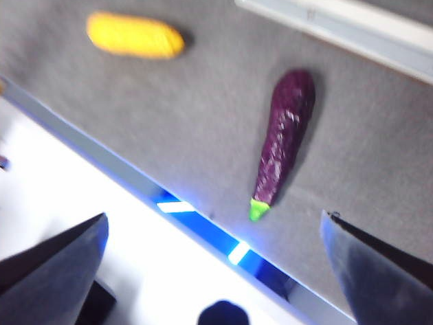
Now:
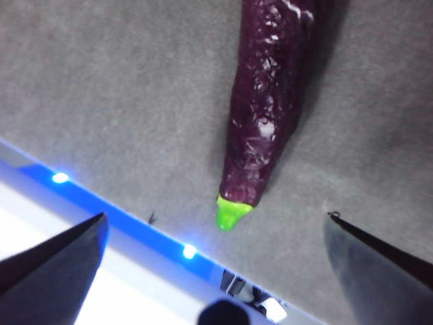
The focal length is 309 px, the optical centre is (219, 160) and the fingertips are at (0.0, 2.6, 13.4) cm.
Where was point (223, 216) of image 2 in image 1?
[253, 211]
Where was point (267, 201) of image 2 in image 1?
[277, 208]
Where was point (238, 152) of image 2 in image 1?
[263, 175]
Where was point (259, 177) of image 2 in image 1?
[273, 189]
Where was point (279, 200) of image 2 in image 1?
[284, 208]
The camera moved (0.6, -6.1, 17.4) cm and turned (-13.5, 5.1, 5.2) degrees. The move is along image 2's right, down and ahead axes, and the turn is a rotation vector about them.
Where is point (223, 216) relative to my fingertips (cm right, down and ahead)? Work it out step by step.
Match in image 1: (253, 211)
Lens distortion: small
Without the rotation = (253, 211) rotated by (13.5, -5.1, -5.2) degrees = (226, 136)
Shift in y = 136 - 216 = -80 px
Pixels from centre = 136 - 160 = -24 px
Depth = (focal length * move down - pixels from centre * move ahead) / shift = (309 * (-6.1) - (-24) * 17.4) / (-80) = (-1884.9 - (-417.6)) / (-80) = -1467.3 / (-80) = 18.3 cm
Right of the camera = (x - centre x) * depth / focal length = (223 - 219) * 18.3 / 309 = 0.2 cm
Down from the camera = (y - centre y) * depth / focal length = (216 - 160) * 18.3 / 309 = 3.3 cm
Offset = (right, down, depth) - fingertips = (0.2, 3.3, 18.3) - (0.0, 2.6, 13.4) = (0.2, 0.7, 4.9) cm
Would closing now pinch that exact spot? no
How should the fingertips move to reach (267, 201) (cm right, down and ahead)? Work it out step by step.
Match in image 1: (277, 208)
Lens distortion: small
Without the rotation = (277, 208) rotated by (13.5, -5.1, -5.2) degrees = (249, 131)
Shift in y = 131 - 201 = -70 px
Pixels from centre = 131 - 160 = -29 px
Depth = (focal length * move down - pixels from centre * move ahead) / shift = (309 * (-6.1) - (-29) * 17.4) / (-70) = (-1884.9 - (-504.6)) / (-70) = -1380.3 / (-70) = 19.7 cm
Right of the camera = (x - centre x) * depth / focal length = (267 - 219) * 19.7 / 309 = 3.1 cm
Down from the camera = (y - centre y) * depth / focal length = (201 - 160) * 19.7 / 309 = 2.6 cm
Offset = (right, down, depth) - fingertips = (3.1, 2.6, 19.7) - (0.0, 2.6, 13.4) = (3.1, 0.0, 6.3) cm
Would closing now pinch that exact spot? no
